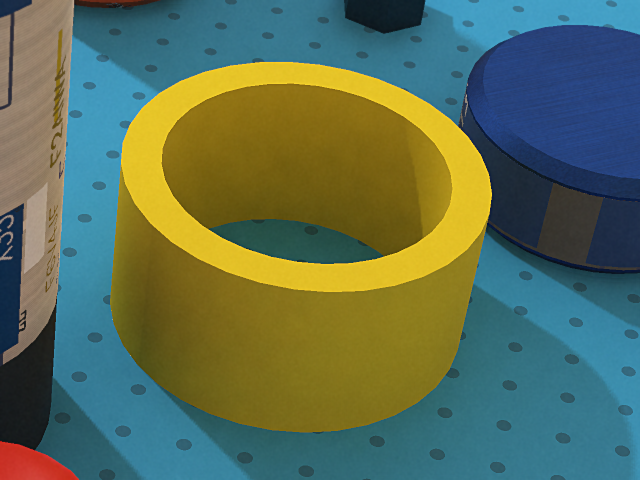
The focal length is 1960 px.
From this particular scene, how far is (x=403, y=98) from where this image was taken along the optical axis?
54.0 cm

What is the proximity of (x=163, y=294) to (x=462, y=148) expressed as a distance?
92 millimetres

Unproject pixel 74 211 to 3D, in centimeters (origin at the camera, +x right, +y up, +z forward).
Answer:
(-7.0, 0.8, 56.0)

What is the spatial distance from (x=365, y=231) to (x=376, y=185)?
0.017 metres

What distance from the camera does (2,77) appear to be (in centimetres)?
39.8

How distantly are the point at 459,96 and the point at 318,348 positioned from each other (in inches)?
6.61

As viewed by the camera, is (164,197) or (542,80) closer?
(164,197)

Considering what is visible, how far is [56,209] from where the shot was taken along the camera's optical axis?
0.446 meters

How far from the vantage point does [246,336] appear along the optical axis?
0.484m

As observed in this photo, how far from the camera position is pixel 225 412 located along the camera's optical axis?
1.648 ft

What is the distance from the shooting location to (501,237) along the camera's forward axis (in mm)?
576

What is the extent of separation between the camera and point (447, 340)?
51.3 centimetres

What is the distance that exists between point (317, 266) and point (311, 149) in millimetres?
80

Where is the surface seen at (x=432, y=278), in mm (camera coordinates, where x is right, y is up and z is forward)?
(28, -10, 486)

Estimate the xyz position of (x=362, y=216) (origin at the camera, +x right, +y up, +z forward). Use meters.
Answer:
(0.012, 0.007, 0.561)

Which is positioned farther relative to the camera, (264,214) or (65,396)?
(264,214)

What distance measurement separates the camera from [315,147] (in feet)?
1.812

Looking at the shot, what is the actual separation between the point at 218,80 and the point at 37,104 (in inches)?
5.02

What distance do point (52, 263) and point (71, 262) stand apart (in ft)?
0.291

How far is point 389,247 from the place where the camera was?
0.559 meters
